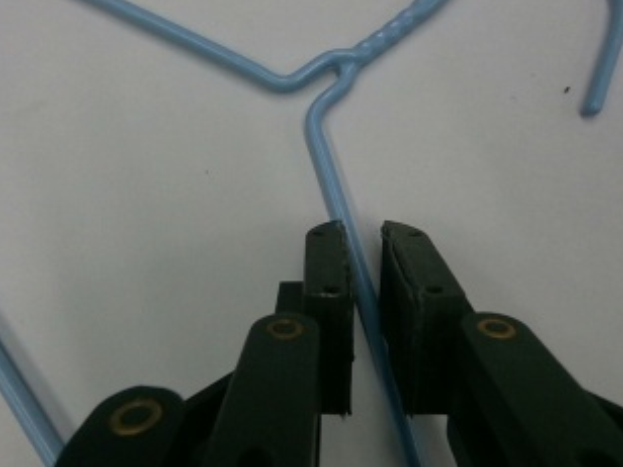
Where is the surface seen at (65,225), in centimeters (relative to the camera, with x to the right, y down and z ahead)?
(-6.4, -0.2, 11.6)

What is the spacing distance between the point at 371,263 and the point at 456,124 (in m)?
0.05

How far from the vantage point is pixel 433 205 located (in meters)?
0.11

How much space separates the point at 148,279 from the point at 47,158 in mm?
45

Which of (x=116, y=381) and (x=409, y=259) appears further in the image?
(x=116, y=381)

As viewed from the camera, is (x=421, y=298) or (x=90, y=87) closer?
(x=421, y=298)

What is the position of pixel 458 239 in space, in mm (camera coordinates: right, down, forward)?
(37, 2, 110)

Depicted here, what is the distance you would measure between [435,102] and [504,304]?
56 mm

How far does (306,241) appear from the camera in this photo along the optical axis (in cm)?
9.0

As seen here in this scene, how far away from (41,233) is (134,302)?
3.2 centimetres

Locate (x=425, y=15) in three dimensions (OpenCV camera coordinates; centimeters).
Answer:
(3.3, -6.2, 12.3)

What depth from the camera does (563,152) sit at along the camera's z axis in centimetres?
11.3

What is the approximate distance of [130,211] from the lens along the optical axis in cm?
11.6

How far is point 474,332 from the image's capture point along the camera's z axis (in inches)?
2.49

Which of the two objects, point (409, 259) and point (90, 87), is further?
point (90, 87)

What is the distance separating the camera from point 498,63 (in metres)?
0.12

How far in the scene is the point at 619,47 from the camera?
4.67 inches

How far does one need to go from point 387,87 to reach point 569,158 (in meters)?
0.05

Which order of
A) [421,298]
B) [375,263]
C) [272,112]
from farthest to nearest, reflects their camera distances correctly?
[272,112]
[375,263]
[421,298]

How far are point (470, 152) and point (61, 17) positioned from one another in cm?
12.3

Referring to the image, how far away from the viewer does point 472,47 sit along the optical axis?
12.1 cm

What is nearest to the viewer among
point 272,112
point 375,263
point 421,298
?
point 421,298

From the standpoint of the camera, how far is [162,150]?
0.391 feet
